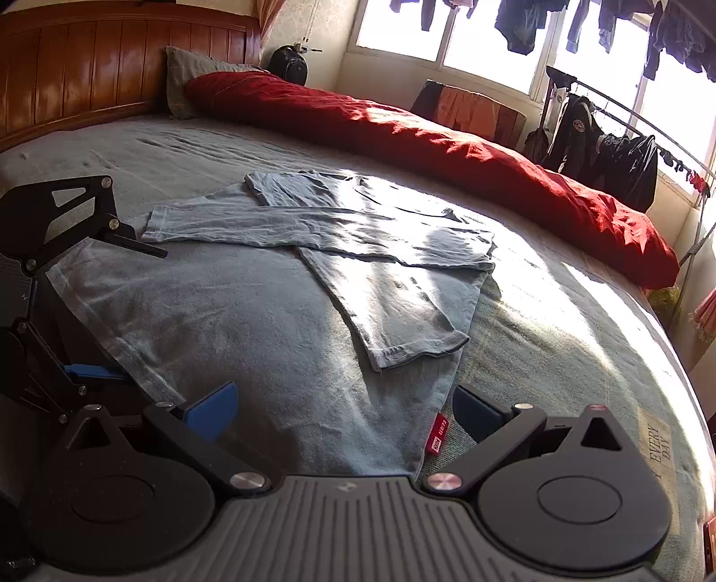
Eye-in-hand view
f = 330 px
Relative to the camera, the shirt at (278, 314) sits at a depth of 256 millimeters.
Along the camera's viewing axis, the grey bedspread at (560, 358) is 298 millimeters out.
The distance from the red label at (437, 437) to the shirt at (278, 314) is 148 millimeters.
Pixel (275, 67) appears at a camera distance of 1669 millimeters.
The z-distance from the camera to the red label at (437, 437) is 200 millimeters.
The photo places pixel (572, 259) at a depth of 620 millimeters.
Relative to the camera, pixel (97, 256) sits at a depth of 266 millimeters.
